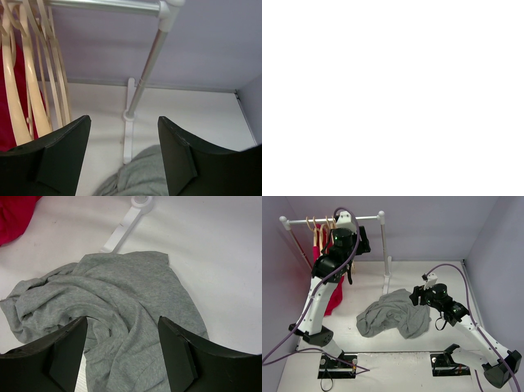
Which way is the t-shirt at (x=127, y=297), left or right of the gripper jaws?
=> The answer is right.
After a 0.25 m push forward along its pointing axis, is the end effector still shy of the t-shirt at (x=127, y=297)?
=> No
